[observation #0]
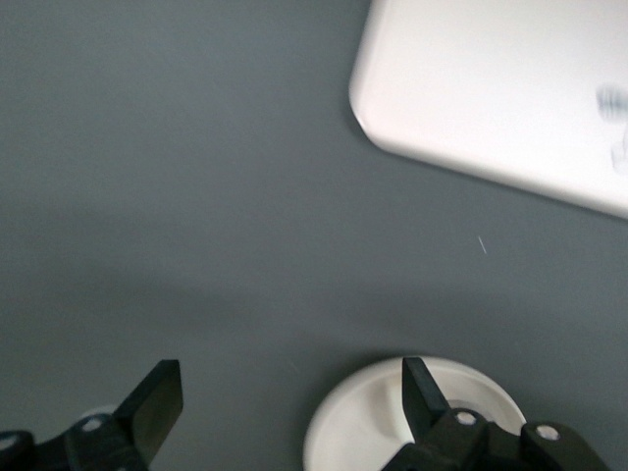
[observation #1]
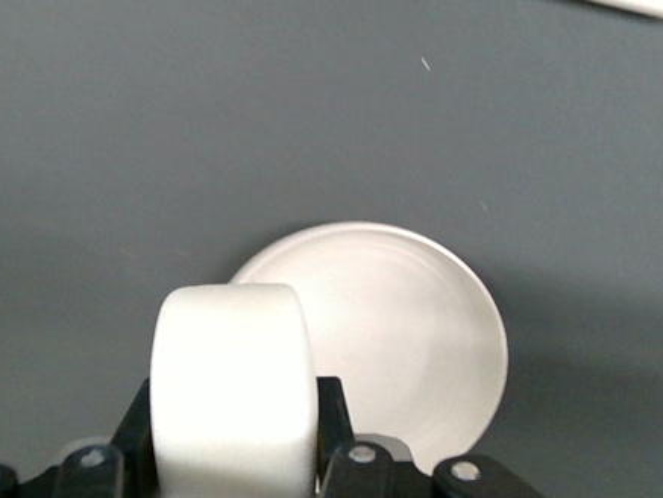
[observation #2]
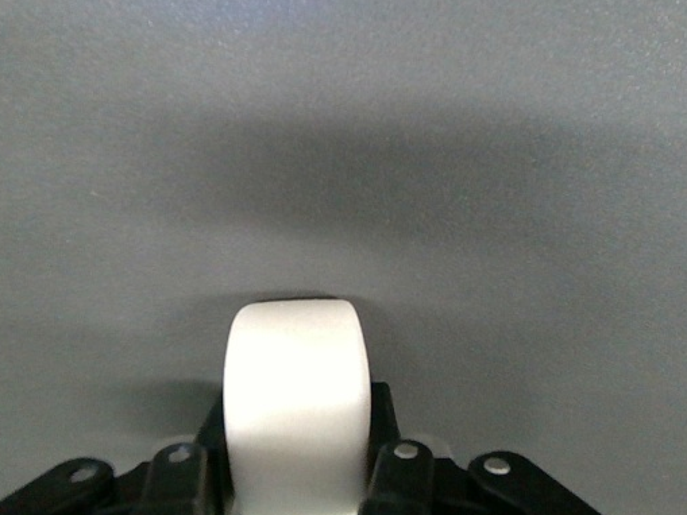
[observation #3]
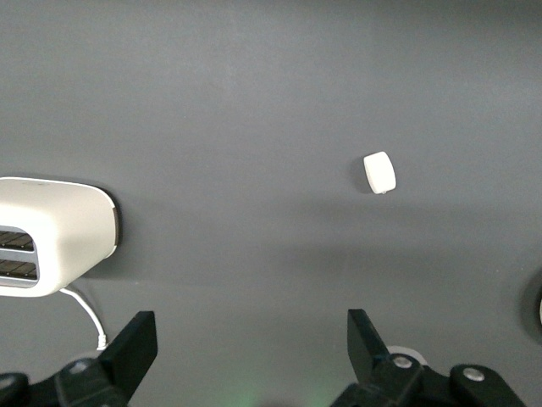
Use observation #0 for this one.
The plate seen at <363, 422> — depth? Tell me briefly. 13.9 in, roughly.
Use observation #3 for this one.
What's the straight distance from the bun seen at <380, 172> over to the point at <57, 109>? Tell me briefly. Just about 20.8 in.
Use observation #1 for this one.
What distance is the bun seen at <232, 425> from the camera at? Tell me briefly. The camera is 4.9 in from the bun seen at <232, 425>.
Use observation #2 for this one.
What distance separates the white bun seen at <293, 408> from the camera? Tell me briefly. Looks like 4.9 in.
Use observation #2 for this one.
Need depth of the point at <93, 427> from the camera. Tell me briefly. That's 6.4 in.
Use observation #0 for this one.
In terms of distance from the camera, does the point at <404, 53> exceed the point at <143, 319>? Nope
